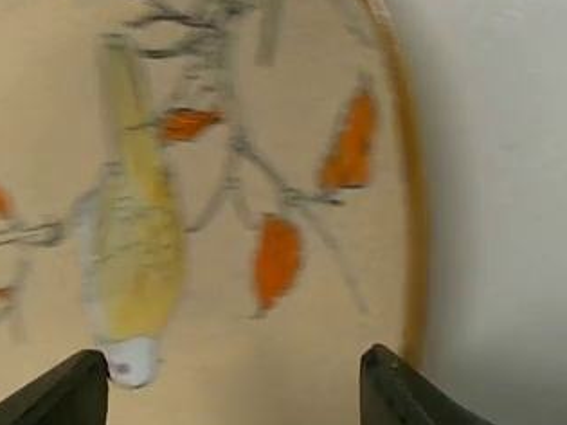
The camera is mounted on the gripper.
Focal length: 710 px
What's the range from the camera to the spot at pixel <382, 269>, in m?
0.179 meters.

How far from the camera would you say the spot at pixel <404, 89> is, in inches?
6.6 inches.

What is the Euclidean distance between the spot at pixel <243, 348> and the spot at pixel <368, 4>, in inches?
3.9 inches.

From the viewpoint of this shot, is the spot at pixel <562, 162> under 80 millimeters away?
No.

